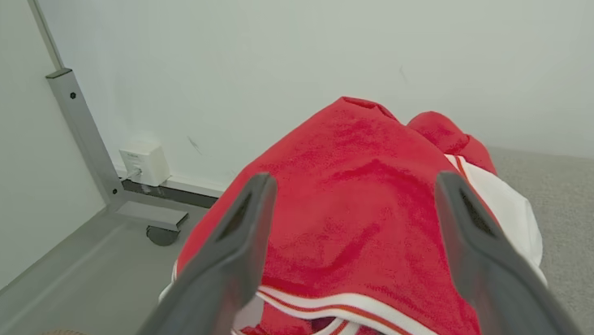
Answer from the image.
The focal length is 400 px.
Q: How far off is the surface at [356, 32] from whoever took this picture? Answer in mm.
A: Estimated at 567 millimetres.
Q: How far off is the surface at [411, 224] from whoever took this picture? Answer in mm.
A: Estimated at 228 millimetres.
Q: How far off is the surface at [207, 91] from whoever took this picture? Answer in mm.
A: Estimated at 775 millimetres.
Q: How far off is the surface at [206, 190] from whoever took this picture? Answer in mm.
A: Estimated at 946 millimetres.
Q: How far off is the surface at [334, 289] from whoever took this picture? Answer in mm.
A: Estimated at 218 millimetres.
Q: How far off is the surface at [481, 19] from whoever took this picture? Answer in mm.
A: Estimated at 476 millimetres.
